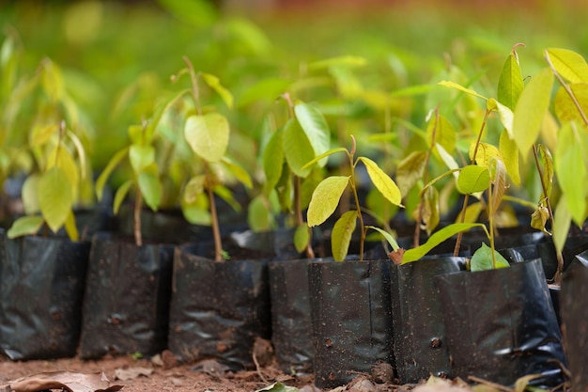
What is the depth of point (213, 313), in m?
2.17
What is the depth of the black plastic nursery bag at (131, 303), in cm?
222.7
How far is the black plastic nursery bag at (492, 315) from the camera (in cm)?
193.3
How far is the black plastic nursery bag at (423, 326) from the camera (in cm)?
198.5
